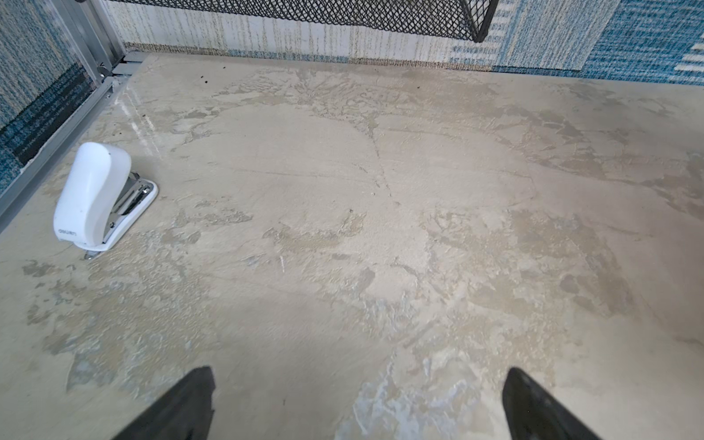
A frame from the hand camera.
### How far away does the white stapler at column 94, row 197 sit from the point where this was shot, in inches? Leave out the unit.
7.0

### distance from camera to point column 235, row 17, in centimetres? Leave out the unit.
35.9

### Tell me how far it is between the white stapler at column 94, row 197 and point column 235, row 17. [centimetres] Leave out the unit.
28.2

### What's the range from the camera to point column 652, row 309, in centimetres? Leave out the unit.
19.5

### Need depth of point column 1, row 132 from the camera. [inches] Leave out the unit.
10.9

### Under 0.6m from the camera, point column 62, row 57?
Yep

